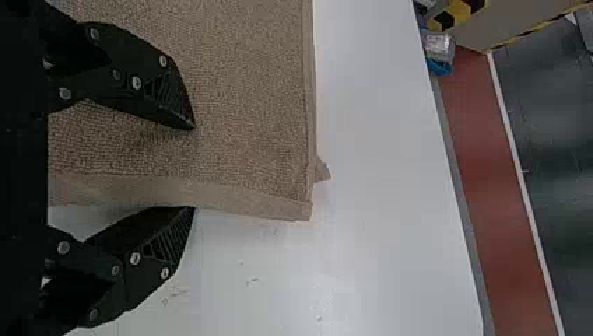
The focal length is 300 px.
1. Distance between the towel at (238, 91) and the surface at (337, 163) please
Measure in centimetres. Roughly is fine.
11 cm
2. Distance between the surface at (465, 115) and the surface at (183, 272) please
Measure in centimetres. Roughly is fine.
232 cm
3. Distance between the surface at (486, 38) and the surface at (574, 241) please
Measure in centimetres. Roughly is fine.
203 cm
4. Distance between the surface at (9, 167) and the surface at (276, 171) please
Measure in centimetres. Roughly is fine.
14 cm
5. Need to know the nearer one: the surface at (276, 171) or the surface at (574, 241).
The surface at (276, 171)
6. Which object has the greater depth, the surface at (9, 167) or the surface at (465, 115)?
The surface at (465, 115)
